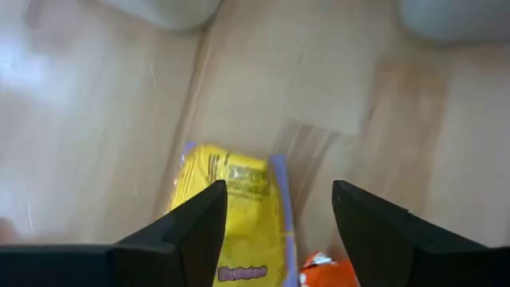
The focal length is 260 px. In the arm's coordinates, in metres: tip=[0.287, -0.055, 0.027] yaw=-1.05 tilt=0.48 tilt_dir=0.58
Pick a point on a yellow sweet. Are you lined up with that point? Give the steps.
Yellow sweet: pixel (235, 219)
Spot straight below the gripper: (278, 188)
Gap right in the picture ≈ -0.021 m
Gap up in the picture ≈ -0.014 m
Picture right, in the arm's axes = (cos(yaw), sin(yaw)) = (cos(-1.05), sin(-1.05)) = (0.498, -0.867)
Picture up, in the arm's axes = (-sin(yaw), cos(yaw)) = (0.867, 0.498)
Move = gap right × picture right + gap up × picture up = -0.021 × (0.498, -0.867) + (-0.014) × (0.867, 0.498) = (-0.023, 0.011) m
Goal = tip + move = (0.287, -0.055) + (-0.023, 0.011) = (0.264, -0.044) m
Distance to move = √((-0.023)² + 0.011²) = 0.025 m
Lined up (within 0.02 m)? 0.025 ≥ 0.02, so no
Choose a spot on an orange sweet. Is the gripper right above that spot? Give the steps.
Orange sweet: pixel (323, 271)
Spot straight below the gripper: (278, 188)
Gap right in the picture ≈ 0.022 m
Gap up in the picture ≈ -0.040 m
Picture right, in the arm's axes = (cos(yaw), sin(yaw)) = (cos(-1.05), sin(-1.05)) = (0.498, -0.867)
Picture up, in the arm's axes = (-sin(yaw), cos(yaw)) = (0.867, 0.498)
Move = gap right × picture right + gap up × picture up = 0.022 × (0.498, -0.867) + (-0.040) × (0.867, 0.498) = (-0.024, -0.039) m
Goal = tip + move = (0.287, -0.055) + (-0.024, -0.039) = (0.263, -0.094) m
Distance to move = √((-0.024)² + (-0.039)²) = 0.046 m
Lined up (within 0.02 m)? 0.046 ≥ 0.02, so no
